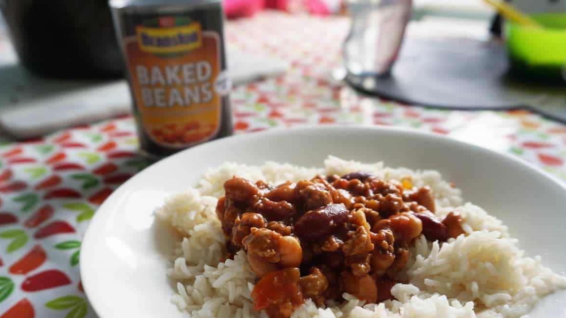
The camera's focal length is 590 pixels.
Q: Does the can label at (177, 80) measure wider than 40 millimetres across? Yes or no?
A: Yes
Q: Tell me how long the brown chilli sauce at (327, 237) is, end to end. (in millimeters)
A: close to 112 millimetres
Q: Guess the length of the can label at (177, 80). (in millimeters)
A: Roughly 88 millimetres at its longest.
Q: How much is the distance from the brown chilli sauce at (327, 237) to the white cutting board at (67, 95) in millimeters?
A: I get 427 millimetres.
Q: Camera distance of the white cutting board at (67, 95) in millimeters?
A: Roughly 617 millimetres from the viewpoint.
